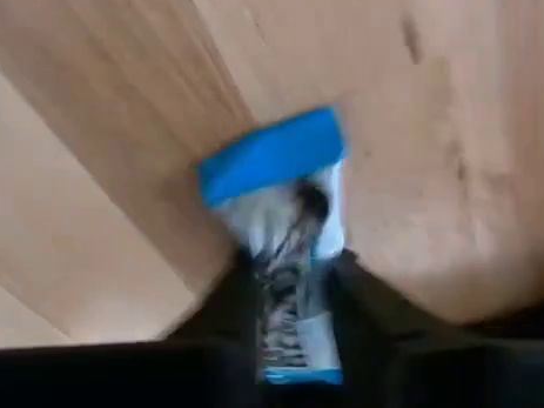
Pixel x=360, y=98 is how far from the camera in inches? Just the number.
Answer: 3.3
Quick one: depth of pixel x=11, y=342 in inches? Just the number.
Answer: 5.2
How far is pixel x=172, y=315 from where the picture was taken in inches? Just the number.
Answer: 4.9
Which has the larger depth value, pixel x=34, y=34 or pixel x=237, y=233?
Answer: pixel x=237, y=233
